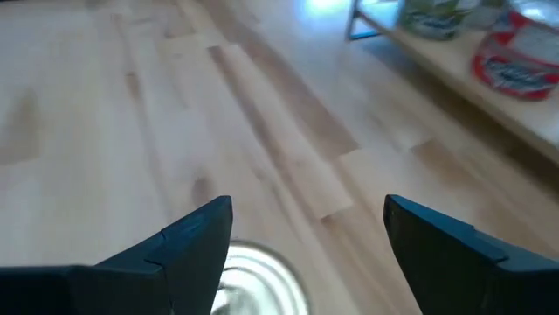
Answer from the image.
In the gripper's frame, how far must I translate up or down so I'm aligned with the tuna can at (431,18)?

up: 3.6 in

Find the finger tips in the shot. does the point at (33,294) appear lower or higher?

lower

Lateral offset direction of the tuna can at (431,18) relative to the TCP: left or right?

right

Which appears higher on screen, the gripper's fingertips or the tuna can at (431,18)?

the tuna can at (431,18)

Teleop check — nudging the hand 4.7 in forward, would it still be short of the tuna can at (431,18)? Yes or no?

yes

